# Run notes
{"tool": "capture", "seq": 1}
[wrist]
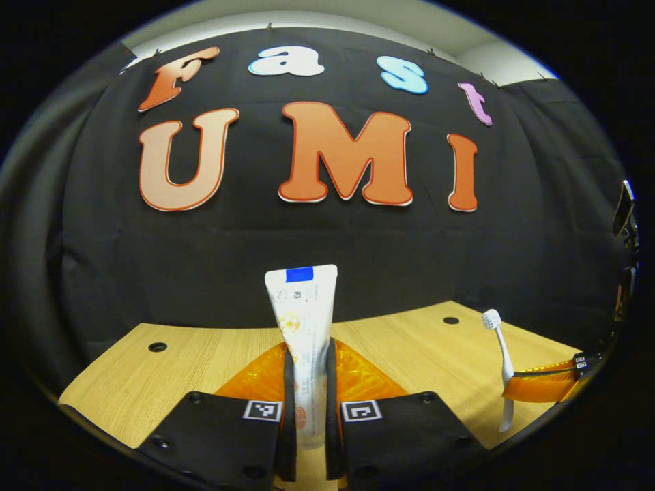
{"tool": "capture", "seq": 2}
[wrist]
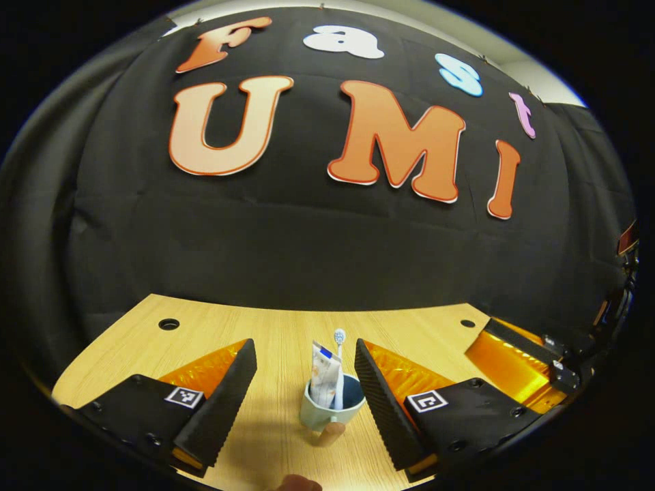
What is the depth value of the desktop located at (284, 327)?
approx. 532 millimeters

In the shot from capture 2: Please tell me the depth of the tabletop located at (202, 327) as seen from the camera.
approx. 451 millimeters

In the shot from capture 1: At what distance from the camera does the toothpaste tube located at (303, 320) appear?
approx. 111 millimeters

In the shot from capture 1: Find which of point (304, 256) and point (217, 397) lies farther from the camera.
point (304, 256)

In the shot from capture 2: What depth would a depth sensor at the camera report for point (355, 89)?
approx. 413 millimeters

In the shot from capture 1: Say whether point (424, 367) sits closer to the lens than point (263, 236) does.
yes

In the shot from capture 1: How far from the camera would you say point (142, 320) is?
approx. 531 millimeters

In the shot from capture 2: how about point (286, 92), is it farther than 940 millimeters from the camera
no

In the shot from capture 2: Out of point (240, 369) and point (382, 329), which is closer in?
point (240, 369)

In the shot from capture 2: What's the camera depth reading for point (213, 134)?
approx. 419 millimeters

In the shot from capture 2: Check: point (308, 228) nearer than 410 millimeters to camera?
no

